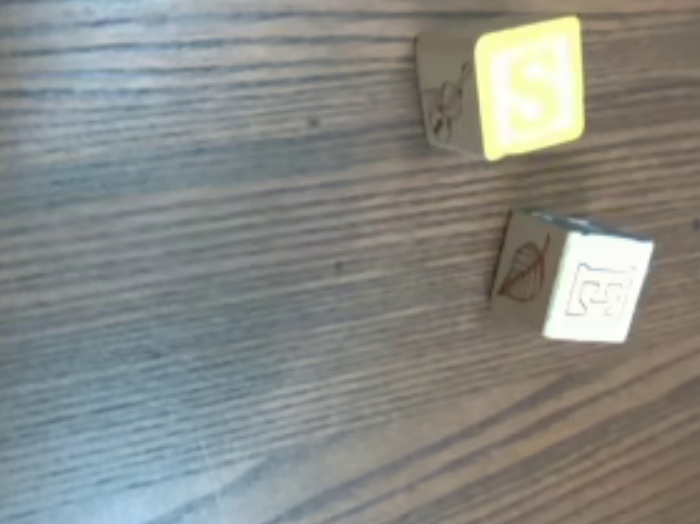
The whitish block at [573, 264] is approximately 0.039 m in width.
